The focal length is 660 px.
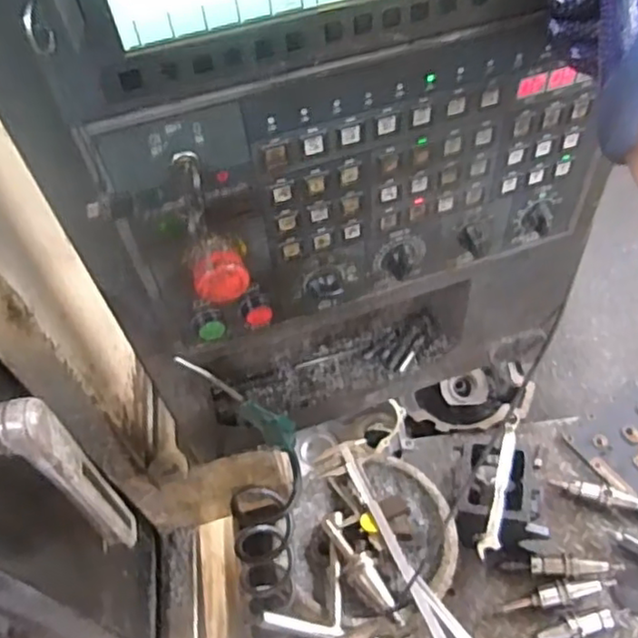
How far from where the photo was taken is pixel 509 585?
4.216 feet

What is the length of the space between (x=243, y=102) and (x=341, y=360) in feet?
1.39

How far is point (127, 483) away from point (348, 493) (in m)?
0.44

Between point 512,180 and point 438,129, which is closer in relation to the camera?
point 438,129

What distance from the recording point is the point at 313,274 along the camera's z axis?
0.56 m

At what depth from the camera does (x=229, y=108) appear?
417mm

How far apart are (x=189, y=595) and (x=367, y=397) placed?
383 millimetres

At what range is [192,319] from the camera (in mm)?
558

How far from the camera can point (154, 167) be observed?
431mm

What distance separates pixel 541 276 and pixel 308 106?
0.38 metres

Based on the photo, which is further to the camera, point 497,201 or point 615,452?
point 615,452

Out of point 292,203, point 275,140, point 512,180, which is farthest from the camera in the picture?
point 512,180

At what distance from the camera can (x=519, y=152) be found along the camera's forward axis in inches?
20.79

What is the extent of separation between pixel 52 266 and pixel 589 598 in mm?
1172

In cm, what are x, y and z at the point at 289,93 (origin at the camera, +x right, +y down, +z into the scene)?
(-1.8, -14.0, 42.3)

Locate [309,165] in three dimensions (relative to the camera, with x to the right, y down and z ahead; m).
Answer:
(-0.006, -0.107, 0.471)

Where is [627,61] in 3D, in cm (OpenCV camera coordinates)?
(17.0, -14.1, 36.1)

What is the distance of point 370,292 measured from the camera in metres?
0.61

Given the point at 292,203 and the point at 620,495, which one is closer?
the point at 292,203

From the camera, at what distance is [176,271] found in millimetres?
507

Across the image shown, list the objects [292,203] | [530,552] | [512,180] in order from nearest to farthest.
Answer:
[292,203]
[512,180]
[530,552]

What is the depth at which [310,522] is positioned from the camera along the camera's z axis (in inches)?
43.78

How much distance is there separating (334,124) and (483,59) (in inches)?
4.31
